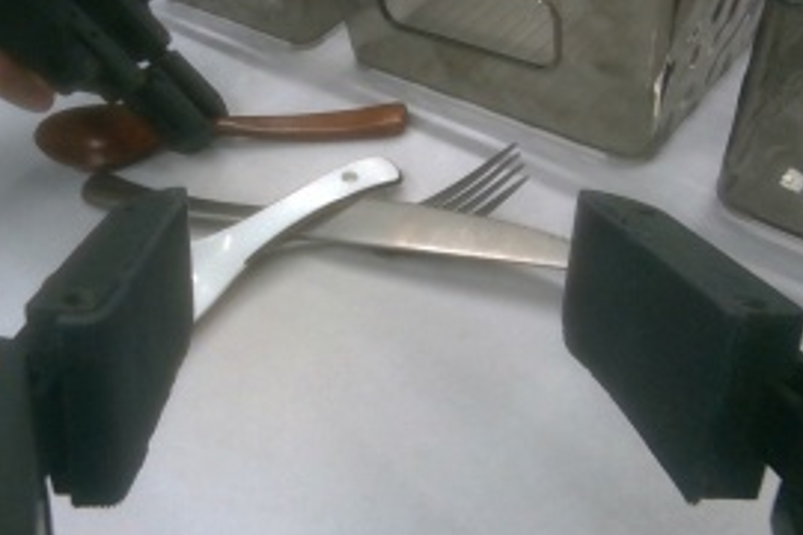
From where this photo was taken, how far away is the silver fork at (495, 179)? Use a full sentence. Along the camera's viewing axis, the silver fork at (495, 179) is 24.3 centimetres out.
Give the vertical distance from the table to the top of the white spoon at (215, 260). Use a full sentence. The top of the white spoon at (215, 260) is 1.6 centimetres above the table.
